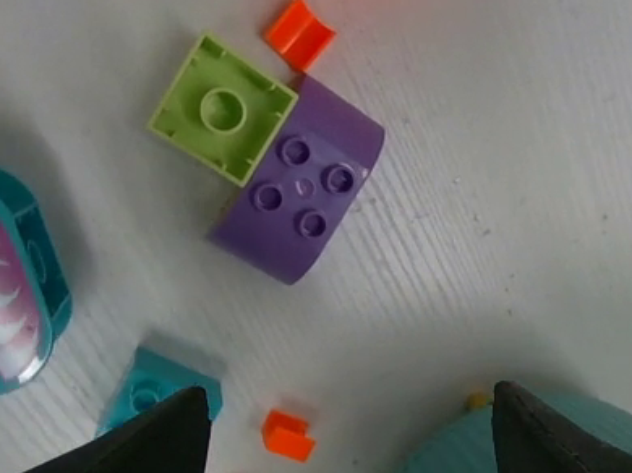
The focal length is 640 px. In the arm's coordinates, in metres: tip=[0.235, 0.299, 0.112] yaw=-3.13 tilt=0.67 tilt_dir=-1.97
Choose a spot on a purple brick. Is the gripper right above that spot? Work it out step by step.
Purple brick: at (277, 225)
Going straight down, the gripper lands at: (286, 310)
Gap right in the picture ≈ -0.006 m
Gap up in the picture ≈ 0.033 m
Picture right, in the arm's axes = (cos(yaw), sin(yaw)) = (cos(-3.13), sin(-3.13)) = (-1.000, -0.012)
Picture up, in the arm's axes = (-sin(yaw), cos(yaw)) = (0.012, -1.000)
Move = gap right × picture right + gap up × picture up = -0.006 × (-1.000, -0.012) + 0.033 × (0.012, -1.000) = (0.006, -0.033) m
Goal = tip + move = (0.235, 0.299) + (0.006, -0.033) = (0.241, 0.266) m
Distance to move = √(0.006² + (-0.033)²) = 0.034 m
Lined up (within 0.02 m)? 0.034 ≥ 0.02, so no
